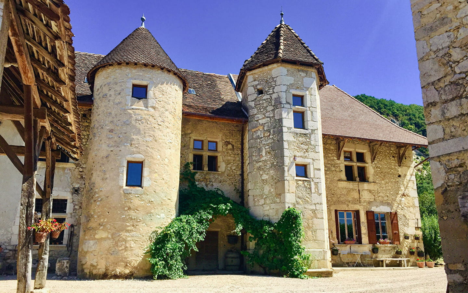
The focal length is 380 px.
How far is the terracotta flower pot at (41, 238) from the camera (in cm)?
622.7
